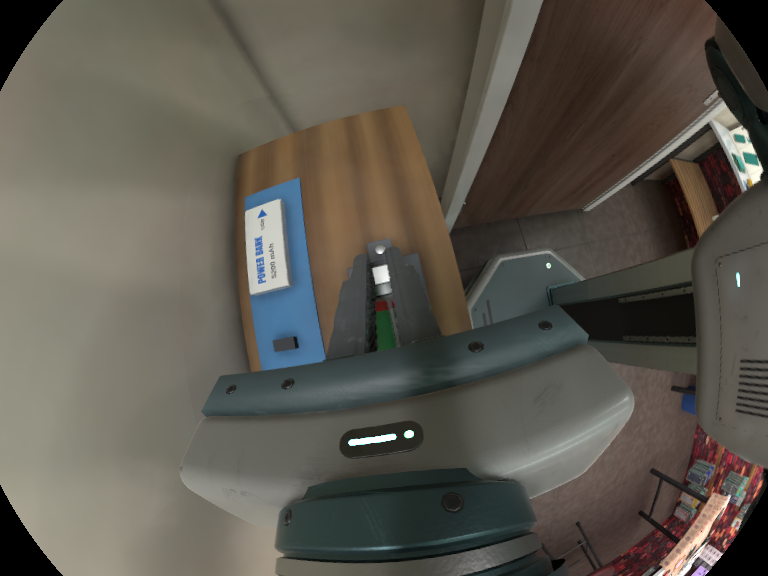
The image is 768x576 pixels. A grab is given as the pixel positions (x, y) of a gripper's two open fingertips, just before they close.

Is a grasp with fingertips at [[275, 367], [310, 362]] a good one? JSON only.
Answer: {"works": false, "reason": "misses"}

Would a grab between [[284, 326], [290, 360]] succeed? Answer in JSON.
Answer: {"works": true}

